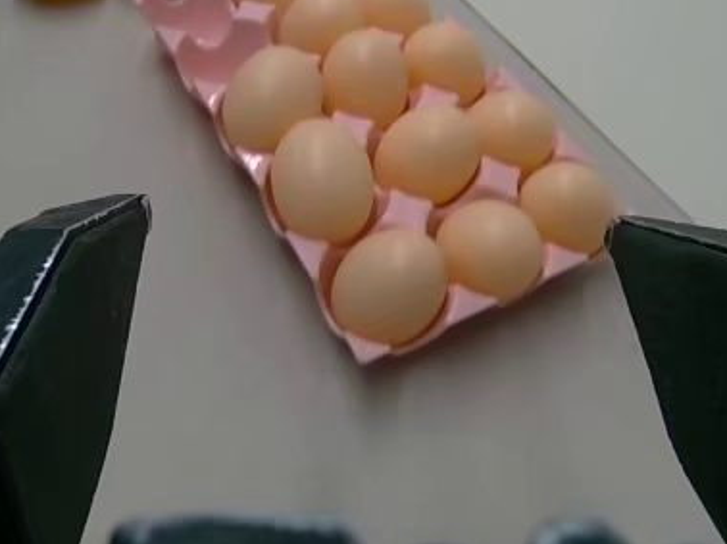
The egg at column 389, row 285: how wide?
0.040 m or so.

